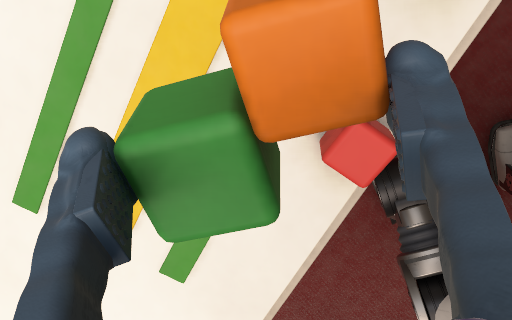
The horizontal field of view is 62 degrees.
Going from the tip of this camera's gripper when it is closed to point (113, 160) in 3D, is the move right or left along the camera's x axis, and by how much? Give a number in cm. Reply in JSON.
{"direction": "left", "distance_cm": 4.2}

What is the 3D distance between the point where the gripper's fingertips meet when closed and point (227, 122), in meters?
0.016

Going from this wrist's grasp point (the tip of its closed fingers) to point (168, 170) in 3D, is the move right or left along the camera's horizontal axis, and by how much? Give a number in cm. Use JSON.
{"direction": "left", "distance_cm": 2.5}

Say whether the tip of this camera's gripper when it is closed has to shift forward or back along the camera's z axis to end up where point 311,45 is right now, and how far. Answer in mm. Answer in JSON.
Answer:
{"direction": "back", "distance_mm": 30}

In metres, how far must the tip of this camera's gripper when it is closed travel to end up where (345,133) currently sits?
0.229

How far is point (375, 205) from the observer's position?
4.279ft

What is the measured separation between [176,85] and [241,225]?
0.182 ft

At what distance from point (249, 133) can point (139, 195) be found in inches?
1.66

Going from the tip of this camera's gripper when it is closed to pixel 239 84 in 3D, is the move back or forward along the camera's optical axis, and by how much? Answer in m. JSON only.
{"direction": "back", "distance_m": 0.021}

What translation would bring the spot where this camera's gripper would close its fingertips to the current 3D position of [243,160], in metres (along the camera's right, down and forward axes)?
(-0.002, 0.011, -0.009)

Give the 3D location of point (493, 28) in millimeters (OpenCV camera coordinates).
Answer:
(606, -336, 1080)

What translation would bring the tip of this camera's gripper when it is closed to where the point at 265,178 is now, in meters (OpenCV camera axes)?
(0.005, 0.017, -0.003)

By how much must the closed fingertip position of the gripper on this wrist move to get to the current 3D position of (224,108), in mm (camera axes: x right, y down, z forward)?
(-7, -4, -11)

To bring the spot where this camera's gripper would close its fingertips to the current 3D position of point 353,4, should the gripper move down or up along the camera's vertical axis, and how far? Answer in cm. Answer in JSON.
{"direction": "up", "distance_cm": 2.6}

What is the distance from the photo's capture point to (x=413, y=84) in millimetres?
108

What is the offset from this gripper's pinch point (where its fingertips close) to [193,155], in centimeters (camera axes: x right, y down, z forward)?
(-1.6, 0.9, -1.0)

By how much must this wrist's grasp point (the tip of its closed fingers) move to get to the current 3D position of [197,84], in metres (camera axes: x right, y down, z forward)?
(-0.018, -0.015, 0.012)

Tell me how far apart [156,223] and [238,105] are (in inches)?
1.97

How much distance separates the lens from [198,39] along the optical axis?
0.377 meters

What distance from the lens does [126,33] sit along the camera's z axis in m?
0.384
